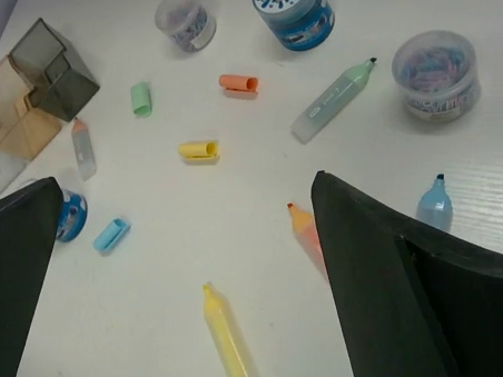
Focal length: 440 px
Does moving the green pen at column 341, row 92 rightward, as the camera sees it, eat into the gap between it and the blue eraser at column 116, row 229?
no
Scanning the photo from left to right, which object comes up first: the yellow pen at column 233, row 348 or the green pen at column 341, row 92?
the yellow pen
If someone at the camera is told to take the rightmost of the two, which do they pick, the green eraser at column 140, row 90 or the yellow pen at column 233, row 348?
the yellow pen
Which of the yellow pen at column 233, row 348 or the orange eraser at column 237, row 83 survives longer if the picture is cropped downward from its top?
the yellow pen
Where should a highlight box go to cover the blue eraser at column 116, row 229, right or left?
left
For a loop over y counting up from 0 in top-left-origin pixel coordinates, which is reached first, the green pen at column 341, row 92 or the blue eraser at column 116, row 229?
the green pen
